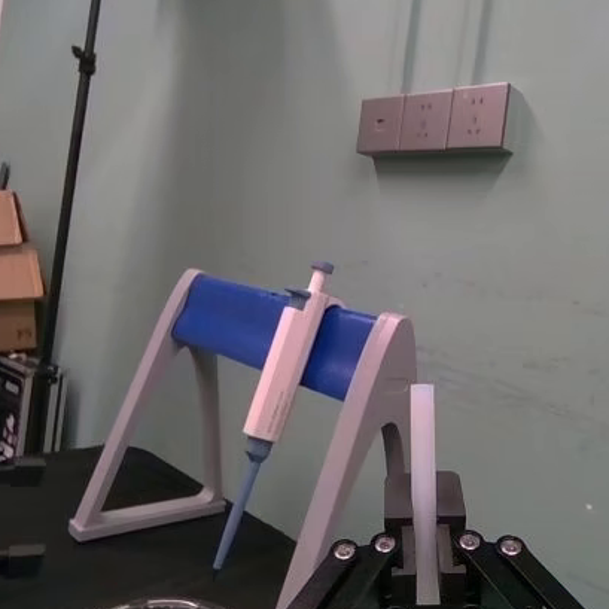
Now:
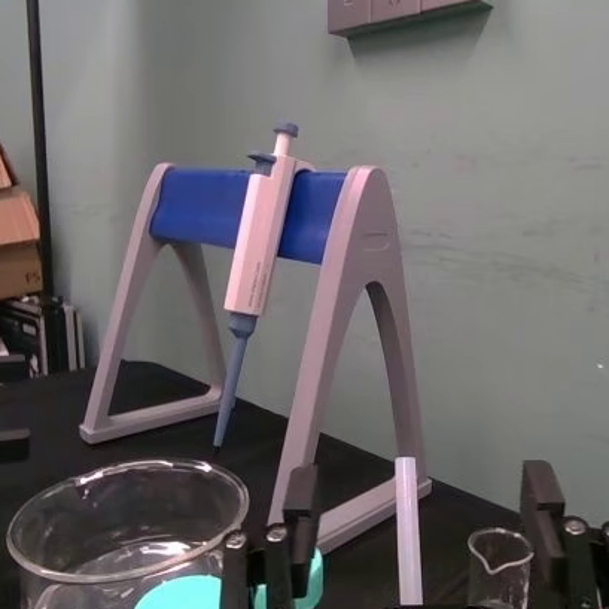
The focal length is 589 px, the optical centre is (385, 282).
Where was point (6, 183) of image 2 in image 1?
[17, 240]
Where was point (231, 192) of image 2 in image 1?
[260, 314]
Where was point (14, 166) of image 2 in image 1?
[27, 223]
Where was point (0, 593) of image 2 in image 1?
out of view
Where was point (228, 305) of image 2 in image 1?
[247, 429]
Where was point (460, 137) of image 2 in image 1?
[471, 266]
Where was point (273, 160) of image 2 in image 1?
[307, 295]
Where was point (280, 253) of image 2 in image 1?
[302, 382]
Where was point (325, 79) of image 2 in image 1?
[347, 192]
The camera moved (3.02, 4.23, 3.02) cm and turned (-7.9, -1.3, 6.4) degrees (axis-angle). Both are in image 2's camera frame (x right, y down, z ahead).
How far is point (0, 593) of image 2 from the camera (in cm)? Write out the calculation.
In image 1: out of view, so can't triangulate
Estimated depth ≈ 36.2 cm
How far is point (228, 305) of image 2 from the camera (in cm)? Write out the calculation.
In image 1: (247, 429)
Lens distortion: small
Without the rotation = (247, 429) rotated by (7.9, 1.3, -6.4) degrees = (277, 358)
Shift in y = 358 - 305 = 53 px
Pixels from centre = 358 - 282 = 76 px
Depth = (focal length * move down - pixels from centre * move ahead) / shift = (589 * 4.23 - 76 * 3.02) / 53 = (2491.47 - 229.52) / 53 = 2261.95 / 53 = 42.7 cm
